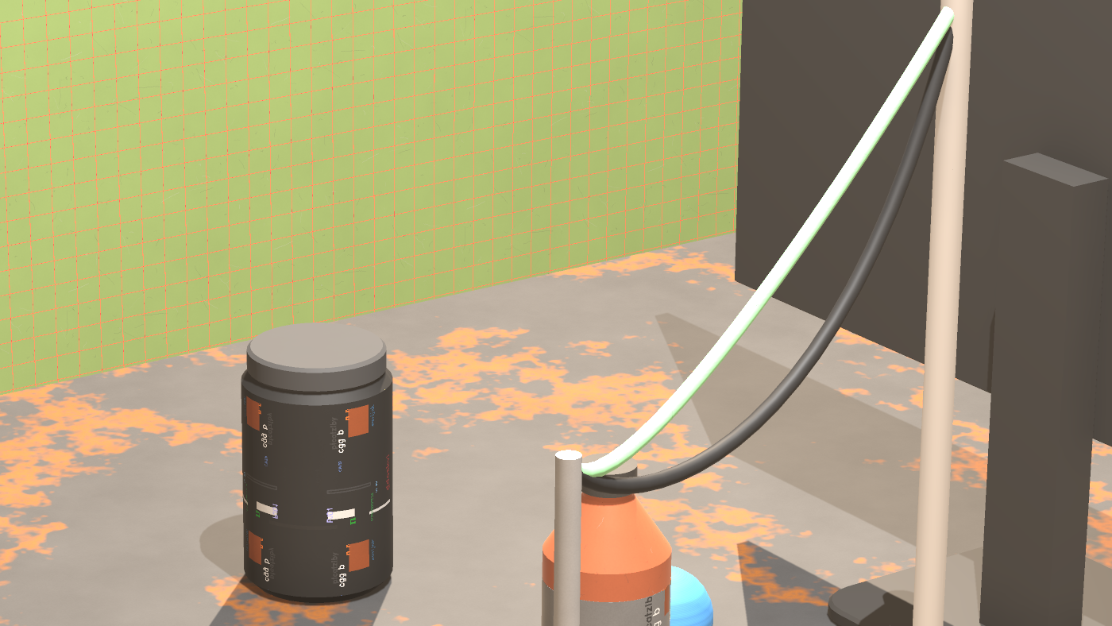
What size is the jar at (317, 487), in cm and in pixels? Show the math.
Real size ≈ 15.9 cm
Edge pixels: (315, 322), (319, 602)
Size in pixels = √((319 − 315)² + (602 − 322)²) = 280 px
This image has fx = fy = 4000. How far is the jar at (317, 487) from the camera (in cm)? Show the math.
Distance from the camera = focal length × real size ÷ size in pixels = 4000 × 15.9 ÷ 280 = 227.1 cm
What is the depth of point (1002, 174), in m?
2.143
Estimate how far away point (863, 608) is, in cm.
224.7
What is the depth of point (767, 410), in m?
1.966
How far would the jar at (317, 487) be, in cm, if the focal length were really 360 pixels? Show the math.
Distance from the camera = focal length × real size ÷ size in pixels = 360 × 15.9 ÷ 280 = 20.4 cm
